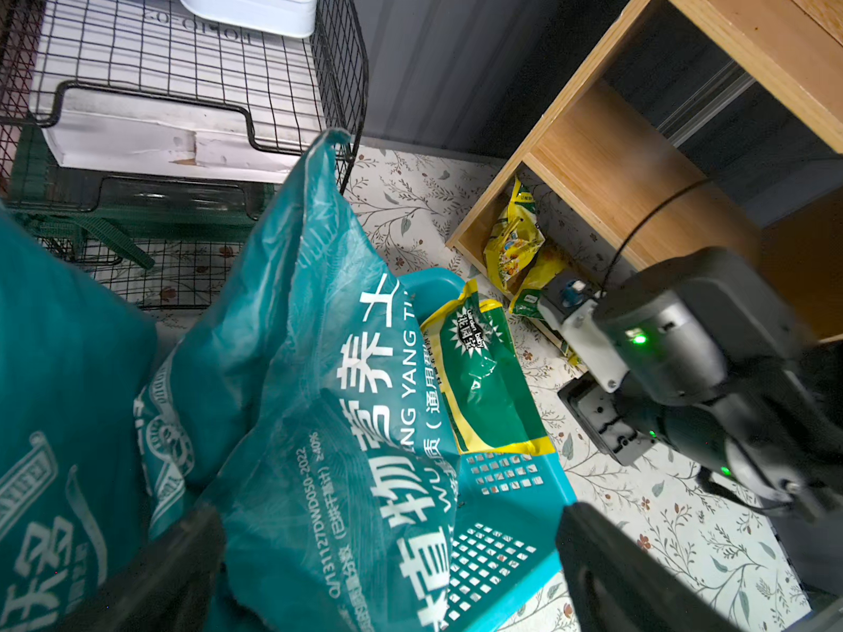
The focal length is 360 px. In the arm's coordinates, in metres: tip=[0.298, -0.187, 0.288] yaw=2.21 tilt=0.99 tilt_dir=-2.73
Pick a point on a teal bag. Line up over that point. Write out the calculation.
Teal bag: pixel (288, 413)
Spot straight below the gripper: (344, 521)
Gap right in the image ≈ -0.024 m
Gap up in the image ≈ 0.039 m
Image right, in the arm's axes = (cos(yaw), sin(yaw)) = (cos(2.21), sin(2.21)) = (-0.597, 0.803)
Image up, in the arm's axes = (-sin(yaw), cos(yaw)) = (-0.803, -0.597)
Move = gap right × image right + gap up × image up = -0.024 × (-0.597, 0.803) + 0.039 × (-0.803, -0.597) = (-0.017, -0.043) m
Target = tip + move = (0.298, -0.187) + (-0.017, -0.043) = (0.281, -0.230) m
Distance to move = √((-0.017)² + (-0.043)²) = 0.046 m
Lined up to begin with (within 0.02 m)? 0.046 ≥ 0.02, so no
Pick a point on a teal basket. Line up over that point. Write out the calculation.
Teal basket: pixel (515, 493)
Spot straight below the gripper: (344, 521)
Gap right in the image ≈ 0.206 m
Gap up in the image ≈ 0.022 m
Image right, in the arm's axes = (cos(yaw), sin(yaw)) = (cos(2.21), sin(2.21)) = (-0.597, 0.803)
Image up, in the arm's axes = (-sin(yaw), cos(yaw)) = (-0.803, -0.597)
Move = gap right × image right + gap up × image up = 0.206 × (-0.597, 0.803) + 0.022 × (-0.803, -0.597) = (-0.141, 0.152) m
Target = tip + move = (0.298, -0.187) + (-0.141, 0.152) = (0.157, -0.035) m
Distance to move = √((-0.141)² + 0.152²) = 0.207 m
Lined up to begin with (within 0.02 m)? 0.207 ≥ 0.02, so no
